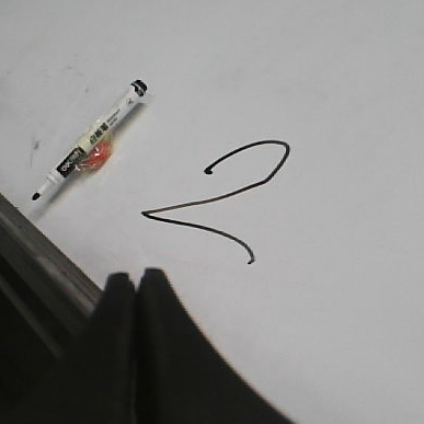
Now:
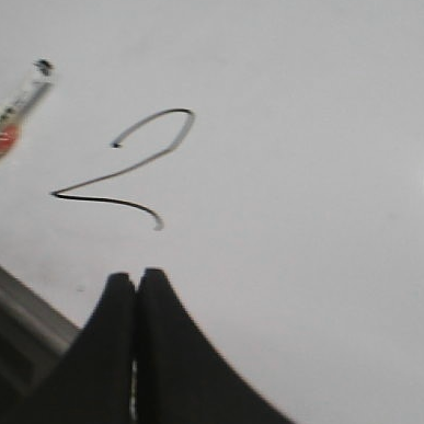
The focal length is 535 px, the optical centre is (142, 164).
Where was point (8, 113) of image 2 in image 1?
[101, 129]
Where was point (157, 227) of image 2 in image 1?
[248, 260]
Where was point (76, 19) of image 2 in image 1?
[173, 41]
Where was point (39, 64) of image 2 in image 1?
[135, 84]
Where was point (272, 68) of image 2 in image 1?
[377, 106]
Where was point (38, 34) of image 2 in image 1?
[135, 54]
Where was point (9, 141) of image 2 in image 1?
[101, 157]
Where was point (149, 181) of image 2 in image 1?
[241, 210]
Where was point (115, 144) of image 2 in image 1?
[208, 170]
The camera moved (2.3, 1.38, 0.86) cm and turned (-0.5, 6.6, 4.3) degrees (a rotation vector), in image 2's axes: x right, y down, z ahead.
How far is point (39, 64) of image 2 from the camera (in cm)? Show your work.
Same point in image 1: (135, 84)
Lens distortion: small
Corrected for the turn = (135, 84) rotated by (0.5, -6.6, -4.3) degrees = (67, 82)
Shift in x = 67 − 39 = 28 px
Pixels from centre = 67 − 142 = -75 px
Depth = (focal length × move right − pixels from centre × move ahead) ÷ shift = (535 × 2.3 − (-75) × 0.86) ÷ 28 = (1230.5 − (-64.5)) ÷ 28 = 1295 ÷ 28 = 46.2 cm
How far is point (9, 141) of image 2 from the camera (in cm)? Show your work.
Same point in image 1: (101, 157)
Lens distortion: small
Corrected for the turn = (101, 157) rotated by (0.5, -6.6, -4.3) degrees = (38, 158)
Shift in x = 38 − 9 = 29 px
Pixels from centre = 38 − 142 = -104 px
Depth = (focal length × move right − pixels from centre × move ahead) ÷ shift = (535 × 2.3 − (-104) × 0.86) ÷ 29 = (1230.5 − (-89.44)) ÷ 29 = 1319.94 ÷ 29 = 45.5 cm
